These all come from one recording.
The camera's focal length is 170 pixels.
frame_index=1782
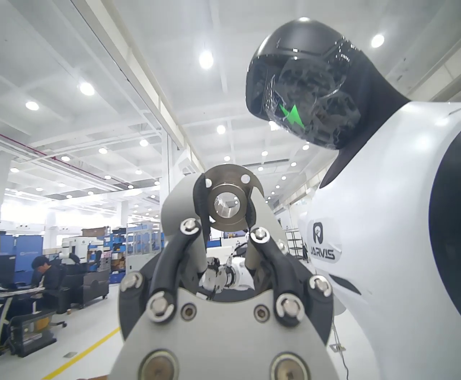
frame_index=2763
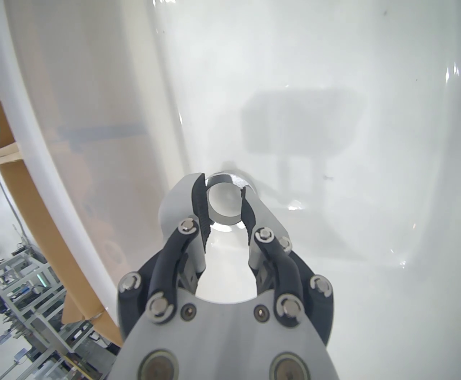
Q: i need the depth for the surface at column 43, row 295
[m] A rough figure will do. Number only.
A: 2.5
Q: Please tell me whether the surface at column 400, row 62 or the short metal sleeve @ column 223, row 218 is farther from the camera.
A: short metal sleeve @ column 223, row 218
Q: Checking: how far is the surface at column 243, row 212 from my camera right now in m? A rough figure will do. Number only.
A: 0.1
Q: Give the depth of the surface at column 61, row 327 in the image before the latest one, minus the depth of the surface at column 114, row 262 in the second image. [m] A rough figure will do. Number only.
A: 2.4
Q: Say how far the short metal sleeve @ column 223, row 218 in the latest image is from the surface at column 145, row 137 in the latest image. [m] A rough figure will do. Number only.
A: 0.1
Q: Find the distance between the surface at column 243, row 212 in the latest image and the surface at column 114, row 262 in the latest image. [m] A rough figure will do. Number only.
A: 0.1
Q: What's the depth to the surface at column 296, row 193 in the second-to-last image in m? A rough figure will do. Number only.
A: 7.4
